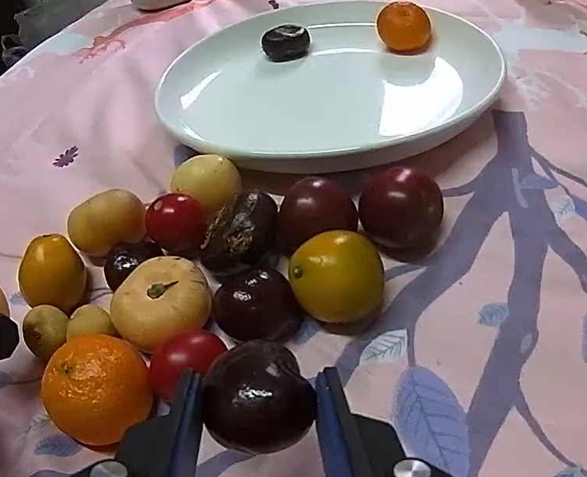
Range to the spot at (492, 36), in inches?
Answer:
I'd estimate 15.6 in.
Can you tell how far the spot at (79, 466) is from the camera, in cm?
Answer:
Estimated at 15.6 cm.
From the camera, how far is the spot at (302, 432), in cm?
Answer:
It's roughly 11.6 cm from the lens.
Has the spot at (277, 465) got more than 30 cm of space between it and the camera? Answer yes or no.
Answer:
No
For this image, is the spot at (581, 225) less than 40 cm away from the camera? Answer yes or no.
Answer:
Yes
